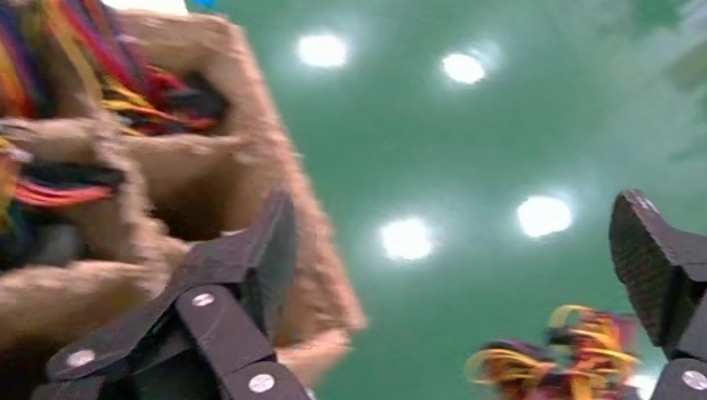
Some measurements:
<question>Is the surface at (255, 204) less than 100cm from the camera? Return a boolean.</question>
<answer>true</answer>
